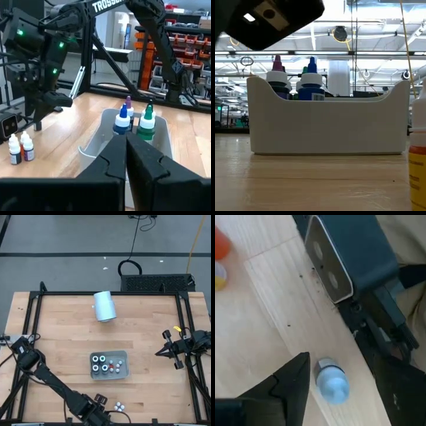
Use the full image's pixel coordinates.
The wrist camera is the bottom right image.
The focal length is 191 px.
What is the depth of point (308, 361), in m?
0.095
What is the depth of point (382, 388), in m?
0.092
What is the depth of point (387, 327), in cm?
10.2
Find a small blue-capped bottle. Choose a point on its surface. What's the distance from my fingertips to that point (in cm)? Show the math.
Where the fingertips would meet: at (340, 355), depth ≈ 11.0 cm
Small blue-capped bottle: at (331, 382), depth ≈ 9.1 cm
Forward = object depth - fingertip depth = 9.1 - 11.0 = -1.9 cm
Right of the fingertips ≈ -0.6 cm
Down from the fingertips ≈ 1.0 cm
Straight-line distance = √(forward² + right² + down²) = √((-1.9)² + (-0.6)² + 1.0²) = 2.2 cm
